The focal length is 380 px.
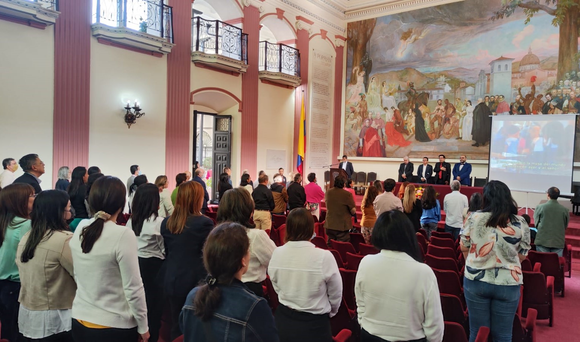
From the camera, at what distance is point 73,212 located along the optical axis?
412 cm

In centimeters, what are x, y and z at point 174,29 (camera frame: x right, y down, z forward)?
(-281, -344, 916)

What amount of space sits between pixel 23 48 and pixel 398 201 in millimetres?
6928

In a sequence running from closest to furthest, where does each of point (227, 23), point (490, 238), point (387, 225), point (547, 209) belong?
point (387, 225) < point (490, 238) < point (547, 209) < point (227, 23)

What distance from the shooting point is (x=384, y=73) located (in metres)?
13.6

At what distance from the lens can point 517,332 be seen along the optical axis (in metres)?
2.65

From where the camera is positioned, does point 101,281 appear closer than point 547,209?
Yes

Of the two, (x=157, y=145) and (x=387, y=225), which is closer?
(x=387, y=225)

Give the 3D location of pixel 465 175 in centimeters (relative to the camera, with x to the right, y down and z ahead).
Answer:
(497, 13, 1064)

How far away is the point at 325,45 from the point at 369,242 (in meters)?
10.2

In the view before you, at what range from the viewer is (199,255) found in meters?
2.41

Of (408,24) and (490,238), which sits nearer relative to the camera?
(490,238)

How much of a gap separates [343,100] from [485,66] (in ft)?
16.2

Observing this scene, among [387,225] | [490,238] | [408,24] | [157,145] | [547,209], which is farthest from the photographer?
[408,24]

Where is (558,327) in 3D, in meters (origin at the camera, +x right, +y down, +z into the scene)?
(2.77, 1.61, 3.87)

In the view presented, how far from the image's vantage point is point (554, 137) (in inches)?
364

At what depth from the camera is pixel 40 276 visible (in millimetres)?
1923

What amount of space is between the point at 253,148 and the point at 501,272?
9490 mm

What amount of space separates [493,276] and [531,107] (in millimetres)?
10700

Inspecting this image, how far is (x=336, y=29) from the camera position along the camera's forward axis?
14.3m

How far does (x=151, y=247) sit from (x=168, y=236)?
1.47ft

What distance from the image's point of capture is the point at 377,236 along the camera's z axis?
1713 mm

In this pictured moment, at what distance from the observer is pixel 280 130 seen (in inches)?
490
